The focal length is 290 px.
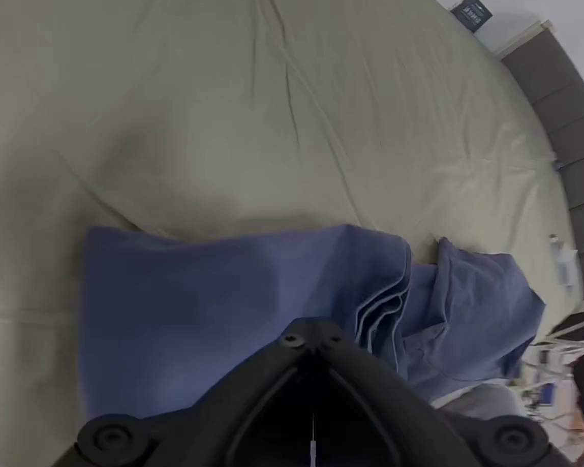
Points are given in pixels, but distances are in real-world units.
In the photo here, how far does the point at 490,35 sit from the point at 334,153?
4.532ft

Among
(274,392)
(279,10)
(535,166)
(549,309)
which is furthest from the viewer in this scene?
(535,166)

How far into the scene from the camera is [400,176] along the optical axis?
289 mm

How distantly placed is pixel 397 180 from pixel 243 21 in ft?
0.739

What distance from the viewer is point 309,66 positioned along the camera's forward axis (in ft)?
0.828

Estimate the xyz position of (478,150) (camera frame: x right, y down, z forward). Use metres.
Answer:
(0.343, -0.145, 0.443)

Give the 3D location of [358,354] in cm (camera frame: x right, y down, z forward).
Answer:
(1.9, 3.7, 8.2)

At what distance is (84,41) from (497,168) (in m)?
0.674

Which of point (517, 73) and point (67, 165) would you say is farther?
point (517, 73)

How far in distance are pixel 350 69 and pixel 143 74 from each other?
0.740 ft

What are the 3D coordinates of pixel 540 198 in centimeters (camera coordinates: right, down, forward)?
(73.4, -7.8, 64.3)

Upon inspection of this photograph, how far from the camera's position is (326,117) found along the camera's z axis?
24.8cm

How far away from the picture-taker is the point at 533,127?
0.808 meters

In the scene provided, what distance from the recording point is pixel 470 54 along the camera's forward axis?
66.0cm

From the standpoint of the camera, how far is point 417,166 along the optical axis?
0.312 m

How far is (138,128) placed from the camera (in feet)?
0.527

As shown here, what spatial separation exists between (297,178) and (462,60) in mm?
702

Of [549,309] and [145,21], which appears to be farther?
[549,309]

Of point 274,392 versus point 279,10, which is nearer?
point 274,392

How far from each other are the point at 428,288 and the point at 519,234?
42.9cm

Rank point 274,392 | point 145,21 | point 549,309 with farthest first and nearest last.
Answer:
1. point 549,309
2. point 145,21
3. point 274,392

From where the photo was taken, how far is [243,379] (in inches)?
2.94

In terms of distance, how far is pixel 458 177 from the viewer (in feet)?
1.217
